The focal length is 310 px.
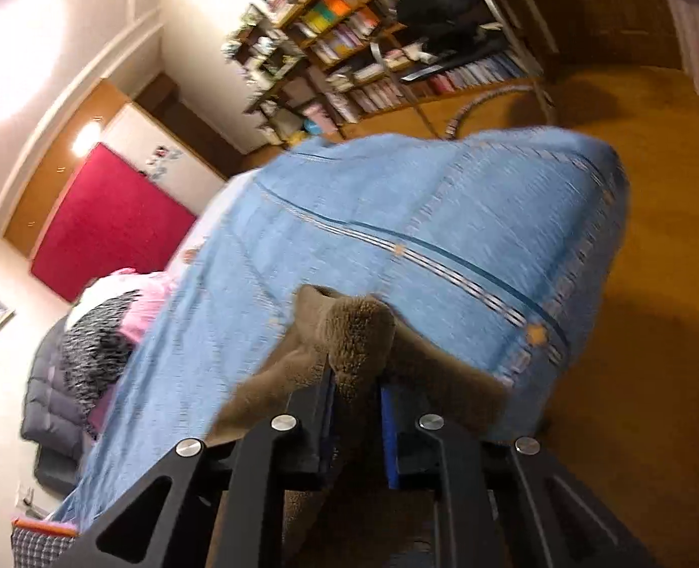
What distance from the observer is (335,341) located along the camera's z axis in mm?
113

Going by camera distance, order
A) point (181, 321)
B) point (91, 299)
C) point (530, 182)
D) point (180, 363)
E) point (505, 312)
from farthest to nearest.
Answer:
point (91, 299)
point (181, 321)
point (180, 363)
point (530, 182)
point (505, 312)

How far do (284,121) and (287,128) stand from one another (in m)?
0.093

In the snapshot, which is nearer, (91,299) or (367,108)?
(91,299)

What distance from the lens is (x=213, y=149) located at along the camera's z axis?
17.469 ft

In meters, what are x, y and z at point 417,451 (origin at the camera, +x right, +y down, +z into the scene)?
(0.018, 0.044, 0.071)

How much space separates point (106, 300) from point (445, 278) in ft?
6.293

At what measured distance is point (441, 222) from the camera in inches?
8.97

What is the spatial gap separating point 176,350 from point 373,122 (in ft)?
7.439

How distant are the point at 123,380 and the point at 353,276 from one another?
88.9cm

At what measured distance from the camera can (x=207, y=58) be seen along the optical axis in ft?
9.770

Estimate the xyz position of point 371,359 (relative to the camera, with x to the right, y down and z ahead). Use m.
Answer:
(0.008, 0.027, 0.110)

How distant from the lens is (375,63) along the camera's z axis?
1.823m

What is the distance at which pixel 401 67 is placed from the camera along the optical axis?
5.521ft

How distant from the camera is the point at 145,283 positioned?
1.795 metres

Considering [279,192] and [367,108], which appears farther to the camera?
[367,108]

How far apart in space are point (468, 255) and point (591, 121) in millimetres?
1300

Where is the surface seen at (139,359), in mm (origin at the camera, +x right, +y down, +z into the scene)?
(-626, 224, 751)

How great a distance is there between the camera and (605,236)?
0.156 metres

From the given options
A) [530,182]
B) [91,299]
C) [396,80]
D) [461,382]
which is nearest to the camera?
[461,382]

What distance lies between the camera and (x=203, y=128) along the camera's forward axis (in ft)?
16.870

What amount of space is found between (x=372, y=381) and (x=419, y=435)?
0.113ft

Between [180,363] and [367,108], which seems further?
[367,108]
